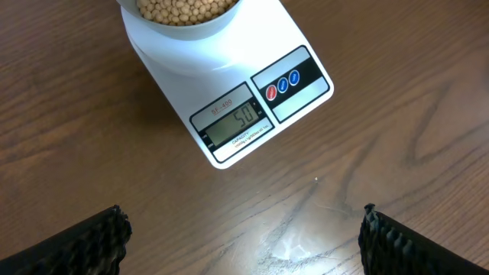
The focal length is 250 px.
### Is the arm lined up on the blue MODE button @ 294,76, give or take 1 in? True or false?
False

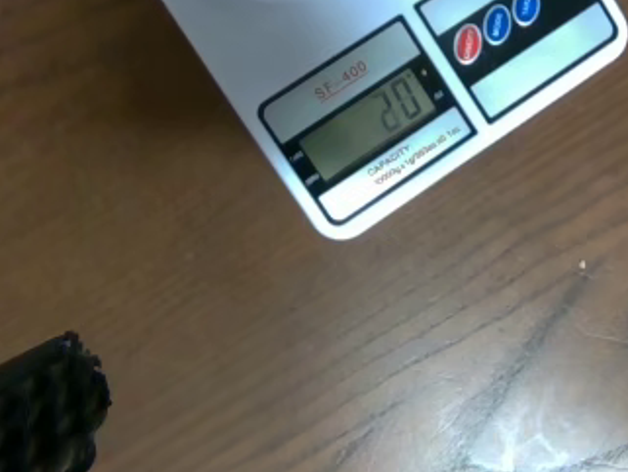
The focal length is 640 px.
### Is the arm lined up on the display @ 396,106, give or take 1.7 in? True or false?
True

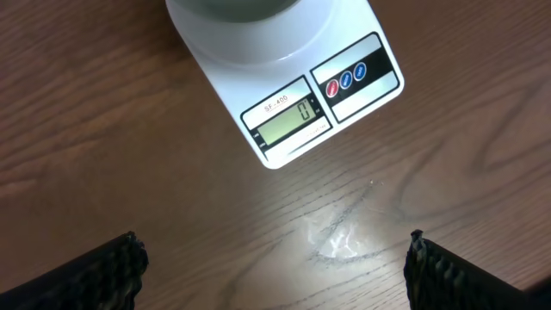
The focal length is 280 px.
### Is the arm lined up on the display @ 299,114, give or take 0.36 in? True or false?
False

